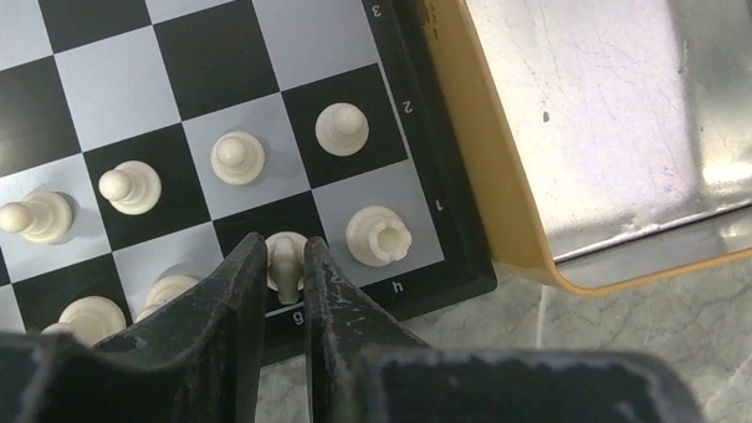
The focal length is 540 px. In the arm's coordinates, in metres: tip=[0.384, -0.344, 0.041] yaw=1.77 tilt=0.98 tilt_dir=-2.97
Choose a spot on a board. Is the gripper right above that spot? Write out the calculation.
Board: pixel (42, 30)
Where the gripper would land: (284, 246)
Offset right in the image ≈ -0.077 m
Offset up in the image ≈ 0.065 m
Image right, in the arm's axes = (cos(yaw), sin(yaw)) = (cos(1.77), sin(1.77)) = (-0.198, 0.980)
Image up, in the arm's axes = (-sin(yaw), cos(yaw)) = (-0.980, -0.198)
Move = offset right * image right + offset up * image up = -0.077 * (-0.198, 0.980) + 0.065 * (-0.980, -0.198) = (-0.048, -0.088) m
New position = tip + move = (0.384, -0.344) + (-0.048, -0.088) = (0.336, -0.432) m
Distance to move = sqrt((-0.048)^2 + (-0.088)^2) = 0.100 m
Lined up (within 0.02 m)? 0.100 >= 0.02, so no
